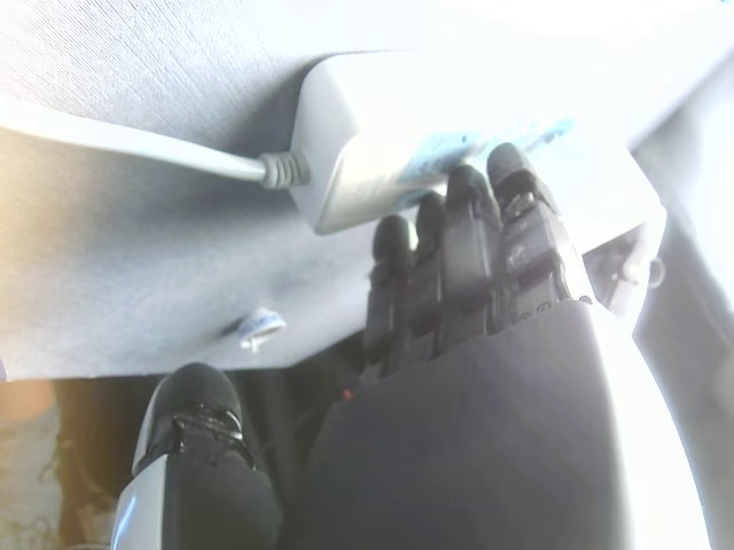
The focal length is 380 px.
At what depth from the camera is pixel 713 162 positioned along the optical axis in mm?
519

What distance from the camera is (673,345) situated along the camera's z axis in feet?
2.169

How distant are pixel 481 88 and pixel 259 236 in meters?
0.134

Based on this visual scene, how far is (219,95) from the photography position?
4.39 inches

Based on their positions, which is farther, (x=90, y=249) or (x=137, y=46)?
(x=90, y=249)

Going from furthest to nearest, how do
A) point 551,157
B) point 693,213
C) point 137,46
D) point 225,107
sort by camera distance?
point 693,213
point 551,157
point 225,107
point 137,46

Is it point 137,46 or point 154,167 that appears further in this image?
point 154,167

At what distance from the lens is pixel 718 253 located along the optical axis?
0.590m

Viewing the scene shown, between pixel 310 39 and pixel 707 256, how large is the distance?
0.723 meters

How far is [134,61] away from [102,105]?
16mm

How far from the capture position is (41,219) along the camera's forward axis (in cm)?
12.0

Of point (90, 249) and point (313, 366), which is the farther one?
point (313, 366)

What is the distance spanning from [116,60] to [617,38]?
23.9 cm

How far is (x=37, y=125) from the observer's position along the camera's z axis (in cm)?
8.0

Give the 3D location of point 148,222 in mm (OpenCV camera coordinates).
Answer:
(-97, -28, 150)

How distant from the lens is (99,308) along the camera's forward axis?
0.624 feet

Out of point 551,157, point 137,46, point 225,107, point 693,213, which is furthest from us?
point 693,213

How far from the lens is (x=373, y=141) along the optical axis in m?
0.116

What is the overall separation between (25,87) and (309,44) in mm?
70

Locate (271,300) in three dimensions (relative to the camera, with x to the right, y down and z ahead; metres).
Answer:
(-0.104, 0.007, 0.323)

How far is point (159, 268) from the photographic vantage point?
186 mm

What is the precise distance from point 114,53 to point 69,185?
0.050 meters

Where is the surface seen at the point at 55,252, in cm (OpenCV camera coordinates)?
(-12.5, -1.5, 13.7)
